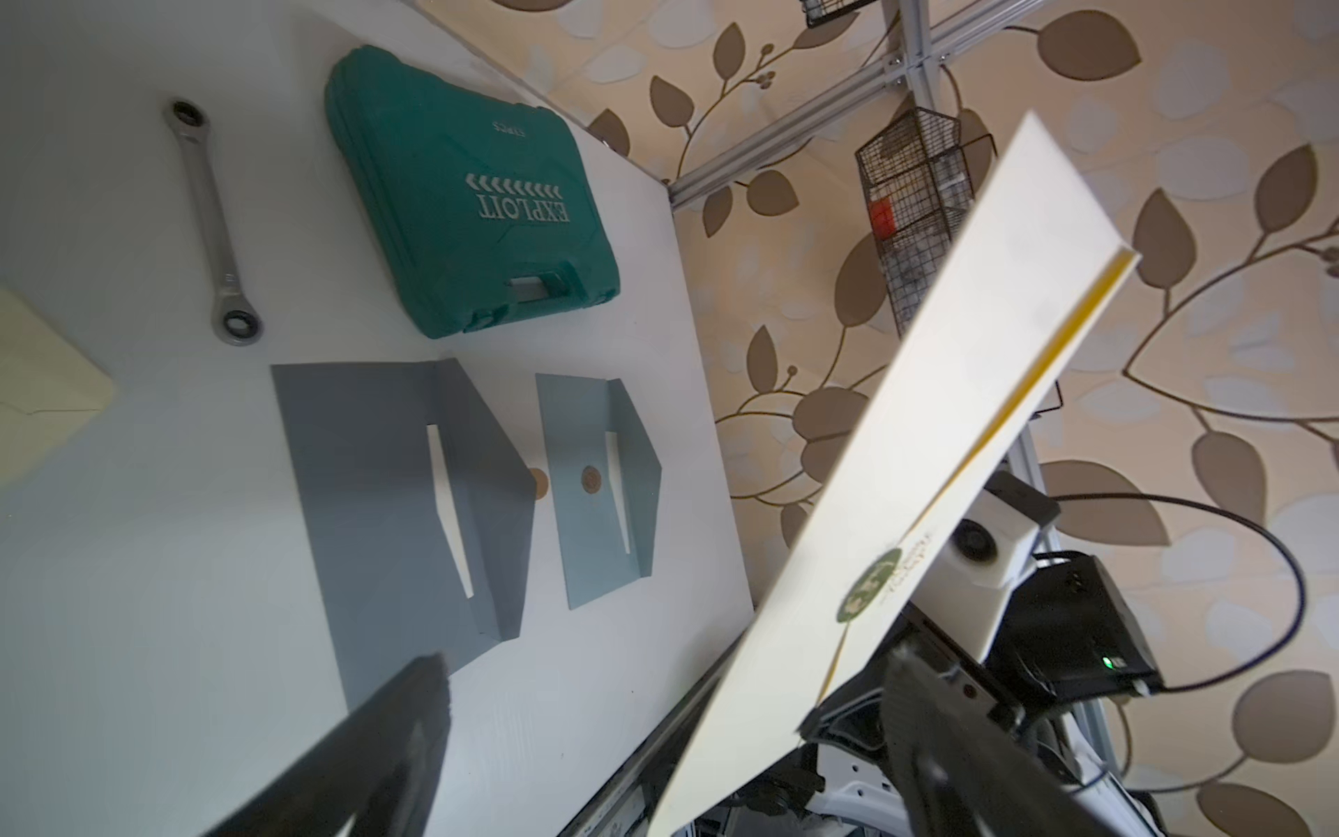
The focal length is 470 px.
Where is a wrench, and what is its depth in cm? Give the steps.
Position in the image: (239, 326)
Opposite edges: (178, 98), (242, 345)
Apparent span = √((242 - 178)² + (345 - 98)²) = 255 px
True span ≈ 14.1 cm
Distance from the camera = focal length · true span / apparent span = 470 · 14.1 / 255 = 26.0 cm
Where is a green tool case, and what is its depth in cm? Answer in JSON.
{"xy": [467, 169], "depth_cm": 38.0}
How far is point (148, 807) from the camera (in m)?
0.21
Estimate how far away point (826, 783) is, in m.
0.45
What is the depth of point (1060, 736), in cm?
29.0
